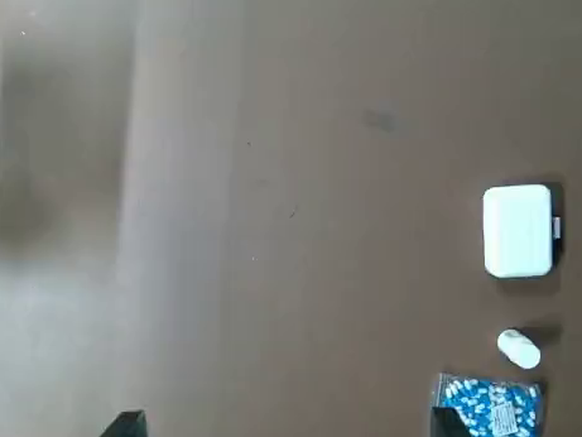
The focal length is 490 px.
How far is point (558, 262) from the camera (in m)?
0.612
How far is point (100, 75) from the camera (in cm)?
58.6
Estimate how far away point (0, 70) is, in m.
0.585
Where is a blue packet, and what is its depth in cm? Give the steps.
Pixel: (501, 411)
Opposite edges: (434, 404), (541, 417)
Span in the image = sqrt((541 - 434)**2 + (417 - 404)**2) = 108 px
Real span ~ 13.8 cm
Distance from the camera = focal length * real span / span in the image = 490 * 13.8 / 108 = 62.6 cm
